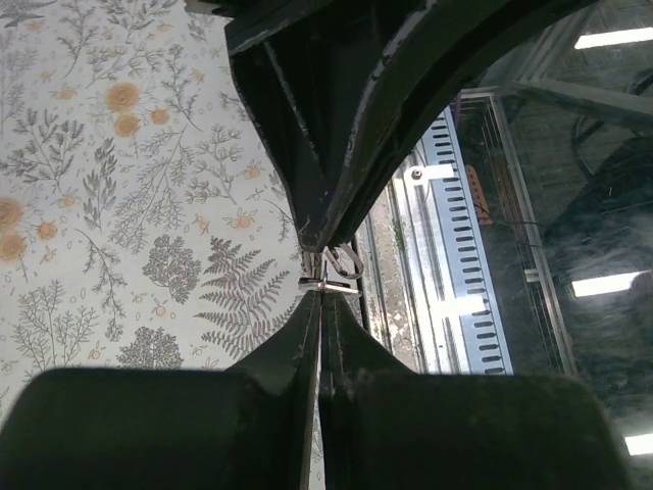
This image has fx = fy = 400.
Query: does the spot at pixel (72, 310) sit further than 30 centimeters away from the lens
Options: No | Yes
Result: Yes
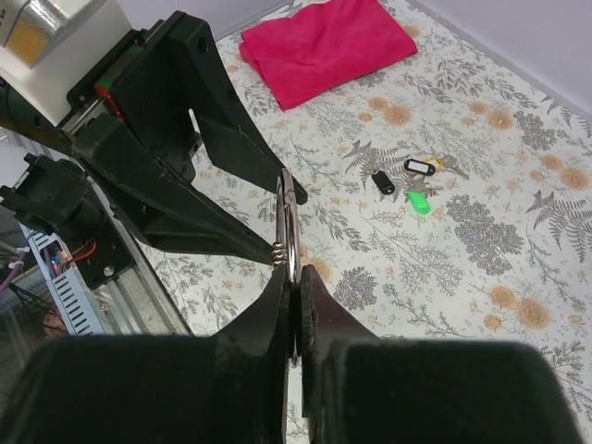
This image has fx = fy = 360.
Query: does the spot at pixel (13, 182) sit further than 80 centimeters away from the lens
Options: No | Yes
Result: No
